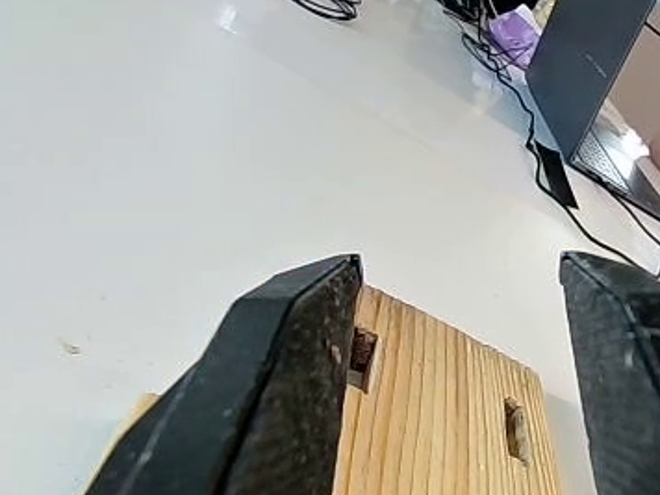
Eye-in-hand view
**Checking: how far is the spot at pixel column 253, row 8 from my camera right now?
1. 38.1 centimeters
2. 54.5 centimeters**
2

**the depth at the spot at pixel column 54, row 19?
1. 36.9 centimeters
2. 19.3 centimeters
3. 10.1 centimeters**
1

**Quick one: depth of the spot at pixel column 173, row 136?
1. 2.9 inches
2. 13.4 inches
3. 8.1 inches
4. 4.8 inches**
2

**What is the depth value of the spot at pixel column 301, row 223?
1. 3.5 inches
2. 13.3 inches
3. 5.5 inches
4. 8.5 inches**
2

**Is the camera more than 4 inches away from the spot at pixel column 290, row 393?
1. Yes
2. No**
2

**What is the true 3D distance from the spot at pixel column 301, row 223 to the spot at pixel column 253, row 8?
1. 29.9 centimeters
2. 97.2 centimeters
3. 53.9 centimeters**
1

